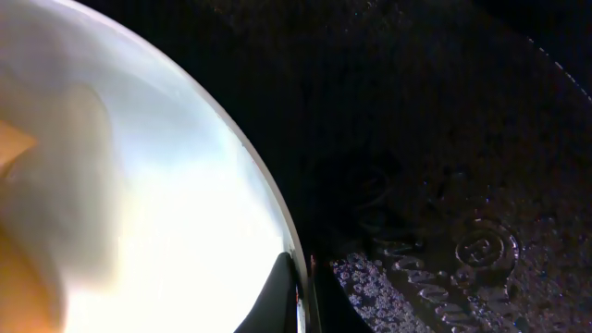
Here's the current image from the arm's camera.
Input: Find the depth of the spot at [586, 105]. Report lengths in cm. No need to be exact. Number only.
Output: 8
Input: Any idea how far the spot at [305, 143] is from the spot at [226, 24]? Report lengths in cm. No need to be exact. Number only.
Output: 4
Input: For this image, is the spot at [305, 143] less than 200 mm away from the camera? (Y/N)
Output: Y
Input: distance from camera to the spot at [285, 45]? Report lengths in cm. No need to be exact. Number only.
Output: 9
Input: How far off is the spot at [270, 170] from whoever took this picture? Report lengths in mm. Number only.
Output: 94
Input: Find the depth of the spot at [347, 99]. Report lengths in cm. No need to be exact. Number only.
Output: 9
